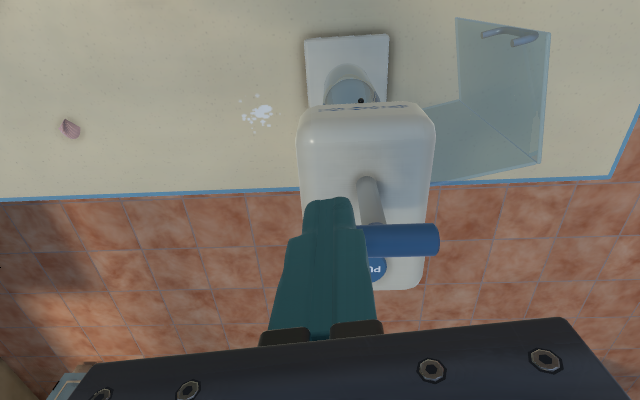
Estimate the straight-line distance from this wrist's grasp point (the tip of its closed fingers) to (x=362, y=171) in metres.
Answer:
0.112

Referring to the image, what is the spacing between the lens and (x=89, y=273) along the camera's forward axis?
6.052 ft

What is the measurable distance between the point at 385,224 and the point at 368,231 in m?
0.013

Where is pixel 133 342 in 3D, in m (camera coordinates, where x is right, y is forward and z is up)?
(-1.208, 2.159, -0.923)

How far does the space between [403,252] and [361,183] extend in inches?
2.91

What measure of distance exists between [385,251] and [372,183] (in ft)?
0.230

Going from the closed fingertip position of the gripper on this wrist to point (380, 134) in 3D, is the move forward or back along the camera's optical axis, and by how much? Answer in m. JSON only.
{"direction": "forward", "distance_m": 0.090}

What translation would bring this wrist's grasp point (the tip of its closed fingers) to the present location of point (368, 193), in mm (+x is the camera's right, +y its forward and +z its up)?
(29, 83, 16)

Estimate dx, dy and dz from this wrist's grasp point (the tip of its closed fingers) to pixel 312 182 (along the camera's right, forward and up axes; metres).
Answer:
(-0.012, 0.111, 0.025)

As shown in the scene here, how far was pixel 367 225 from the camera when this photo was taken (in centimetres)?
20.1

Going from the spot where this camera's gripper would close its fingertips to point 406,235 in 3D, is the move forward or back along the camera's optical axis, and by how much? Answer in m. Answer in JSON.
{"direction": "forward", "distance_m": 0.040}

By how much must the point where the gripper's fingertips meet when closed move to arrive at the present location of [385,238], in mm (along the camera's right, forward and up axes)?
(32, 40, -11)

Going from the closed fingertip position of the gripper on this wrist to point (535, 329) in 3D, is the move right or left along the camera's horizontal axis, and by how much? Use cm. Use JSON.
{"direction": "right", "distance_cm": 3.2}

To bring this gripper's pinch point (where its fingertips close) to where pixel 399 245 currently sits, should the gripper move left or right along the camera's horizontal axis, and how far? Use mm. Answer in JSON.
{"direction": "right", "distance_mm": 40}

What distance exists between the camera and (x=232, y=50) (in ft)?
1.734

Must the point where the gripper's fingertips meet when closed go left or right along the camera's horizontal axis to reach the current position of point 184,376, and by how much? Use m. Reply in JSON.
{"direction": "left", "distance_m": 0.032}

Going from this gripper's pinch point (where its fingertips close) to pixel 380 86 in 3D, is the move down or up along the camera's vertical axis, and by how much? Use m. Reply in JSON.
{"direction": "up", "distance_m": 0.195}

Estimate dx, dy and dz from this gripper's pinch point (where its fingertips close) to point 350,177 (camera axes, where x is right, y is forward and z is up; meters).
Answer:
(0.018, 0.107, 0.029)

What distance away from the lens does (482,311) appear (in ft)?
6.334

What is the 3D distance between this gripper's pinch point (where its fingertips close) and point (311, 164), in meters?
0.111
